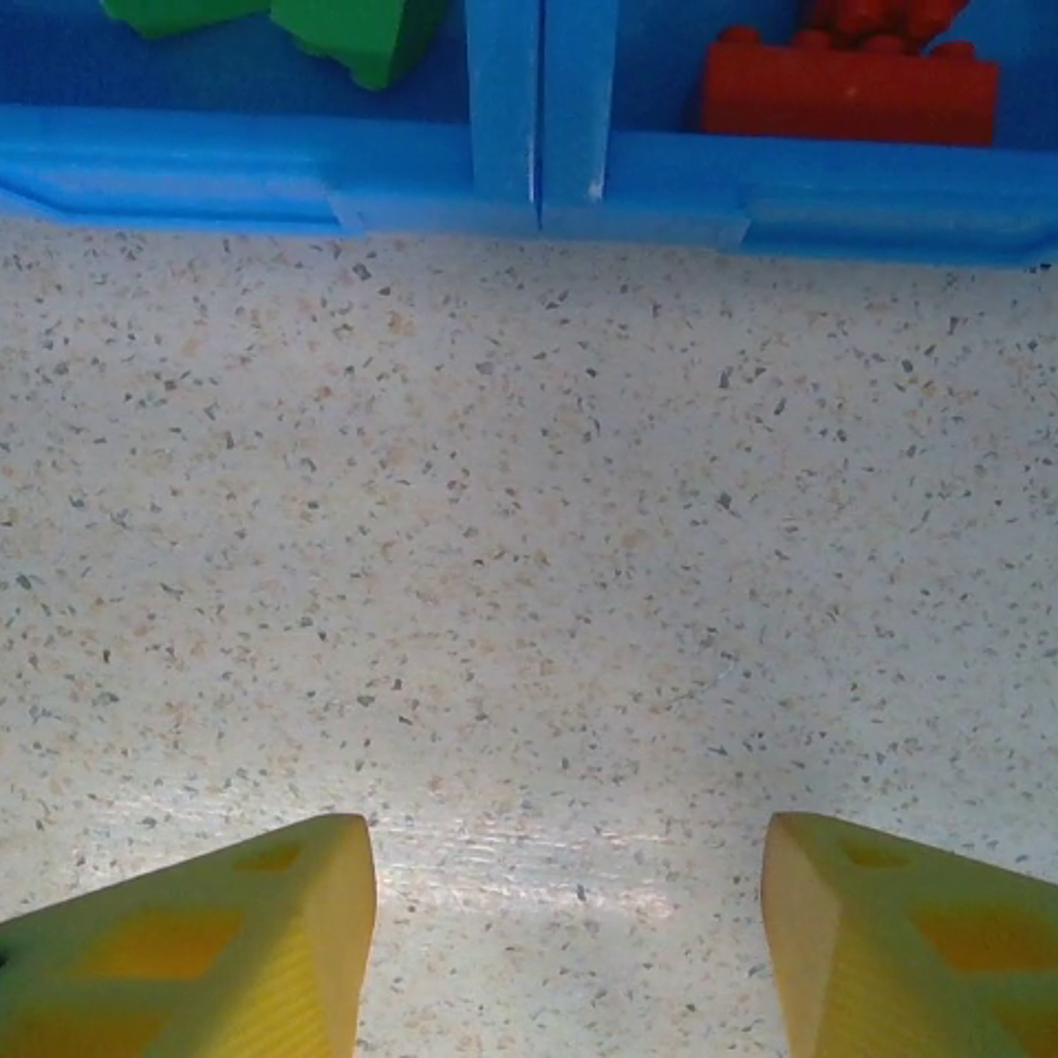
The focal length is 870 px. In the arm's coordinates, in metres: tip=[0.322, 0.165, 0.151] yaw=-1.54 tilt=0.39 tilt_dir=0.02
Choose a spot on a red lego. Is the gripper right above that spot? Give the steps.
Red lego: pixel (807, 89)
Where the gripper would land: (561, 632)
Error right in the picture ≈ 0.054 m
Error up in the picture ≈ 0.124 m
Picture right, in the arm's axes = (cos(yaw), sin(yaw)) = (cos(-1.54), sin(-1.54)) = (0.031, -1.000)
Picture up, in the arm's axes = (-sin(yaw), cos(yaw)) = (1.000, 0.031)
Move = error right × picture right + error up × picture up = 0.054 × (0.031, -1.000) + 0.124 × (1.000, 0.031) = (0.126, -0.050) m
New position = tip + move = (0.322, 0.165) + (0.126, -0.050) = (0.448, 0.115) m
Length of the move = √(0.126² + (-0.050)²) = 0.136 m
Lined up (within 0.02 m)? 0.136 ≥ 0.02, so no
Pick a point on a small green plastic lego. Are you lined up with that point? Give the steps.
Small green plastic lego: pixel (378, 38)
Where the gripper would land: (561, 632)
Error right in the picture ≈ -0.041 m
Error up in the picture ≈ 0.140 m
Picture right, in the arm's axes = (cos(yaw), sin(yaw)) = (cos(-1.54), sin(-1.54)) = (0.031, -1.000)
Picture up, in the arm's axes = (-sin(yaw), cos(yaw)) = (1.000, 0.031)
Move = error right × picture right + error up × picture up = -0.041 × (0.031, -1.000) + 0.140 × (1.000, 0.031) = (0.139, 0.045) m
New position = tip + move = (0.322, 0.165) + (0.139, 0.045) = (0.461, 0.210) m
Length of the move = √(0.139² + 0.045²) = 0.146 m
Lined up (within 0.02 m)? 0.146 ≥ 0.02, so no
